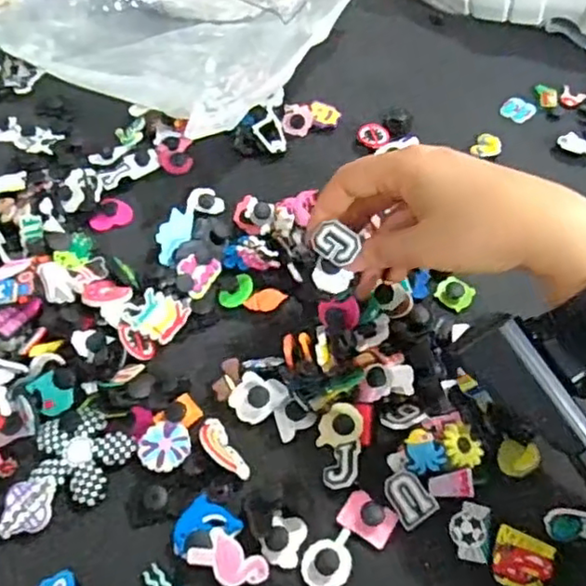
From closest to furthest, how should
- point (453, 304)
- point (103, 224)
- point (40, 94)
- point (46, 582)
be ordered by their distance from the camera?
point (46, 582)
point (453, 304)
point (103, 224)
point (40, 94)

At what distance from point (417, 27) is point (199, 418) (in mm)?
423

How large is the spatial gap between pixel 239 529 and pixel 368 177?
0.610ft

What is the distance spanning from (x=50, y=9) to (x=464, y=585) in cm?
52.5

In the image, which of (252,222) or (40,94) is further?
(40,94)

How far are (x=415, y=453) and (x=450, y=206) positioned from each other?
13.0 centimetres

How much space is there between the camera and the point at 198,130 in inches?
16.42

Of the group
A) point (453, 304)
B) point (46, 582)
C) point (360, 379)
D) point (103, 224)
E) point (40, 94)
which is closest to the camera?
point (46, 582)

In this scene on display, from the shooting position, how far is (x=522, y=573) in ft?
0.987

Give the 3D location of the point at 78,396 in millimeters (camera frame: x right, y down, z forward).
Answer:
(-117, 56, 358)

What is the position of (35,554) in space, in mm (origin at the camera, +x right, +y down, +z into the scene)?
(-123, 125, 322)

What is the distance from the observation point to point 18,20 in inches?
20.93

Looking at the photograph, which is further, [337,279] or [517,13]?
[517,13]

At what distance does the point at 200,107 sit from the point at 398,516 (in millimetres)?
277

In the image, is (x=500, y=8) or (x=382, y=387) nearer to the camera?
(x=382, y=387)

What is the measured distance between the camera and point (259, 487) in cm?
32.9

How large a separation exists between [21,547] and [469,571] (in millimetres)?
218

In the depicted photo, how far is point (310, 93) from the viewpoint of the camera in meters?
0.521

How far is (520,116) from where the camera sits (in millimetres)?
490

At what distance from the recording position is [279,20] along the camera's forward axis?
415 mm

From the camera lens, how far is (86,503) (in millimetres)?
331

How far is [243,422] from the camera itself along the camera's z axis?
35.2 cm

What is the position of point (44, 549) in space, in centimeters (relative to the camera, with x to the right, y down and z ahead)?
(-11.9, 12.3, 32.3)
